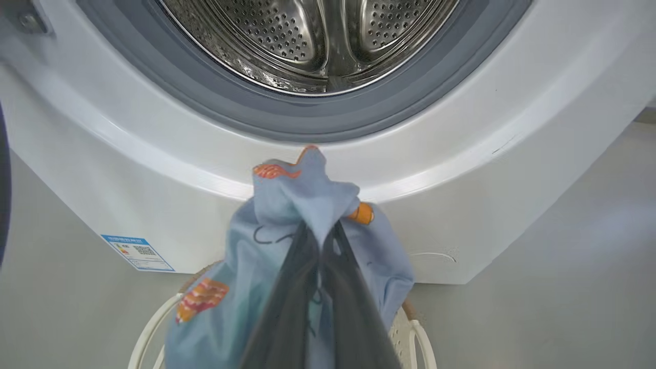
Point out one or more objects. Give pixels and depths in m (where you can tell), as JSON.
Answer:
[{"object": "washing machine", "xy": [461, 169], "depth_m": 0.242}, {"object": "steel drum", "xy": [307, 36], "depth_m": 0.464}, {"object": "blue sticker", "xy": [137, 252], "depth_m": 0.362}, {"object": "fabric", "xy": [302, 204]}]

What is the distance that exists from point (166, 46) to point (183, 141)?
82mm

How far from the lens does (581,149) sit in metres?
0.22

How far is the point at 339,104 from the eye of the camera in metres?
0.23

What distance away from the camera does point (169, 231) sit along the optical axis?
31.9cm

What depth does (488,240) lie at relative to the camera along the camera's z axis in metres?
0.33

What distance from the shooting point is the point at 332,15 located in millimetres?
439

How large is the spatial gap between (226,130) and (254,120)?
0.096 ft

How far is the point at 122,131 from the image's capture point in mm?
223

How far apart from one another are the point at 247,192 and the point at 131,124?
122 millimetres

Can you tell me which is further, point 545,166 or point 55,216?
point 55,216

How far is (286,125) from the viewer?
0.23 metres

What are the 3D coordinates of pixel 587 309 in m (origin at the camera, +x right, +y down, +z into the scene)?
(0.459, 0.226, 0.422)

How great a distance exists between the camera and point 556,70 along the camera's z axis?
18.4 centimetres

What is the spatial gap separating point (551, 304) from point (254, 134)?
56.3 centimetres

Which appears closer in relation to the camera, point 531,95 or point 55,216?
point 531,95

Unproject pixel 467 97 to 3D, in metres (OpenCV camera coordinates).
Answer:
(0.115, -0.069, 0.206)

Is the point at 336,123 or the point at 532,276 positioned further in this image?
the point at 532,276
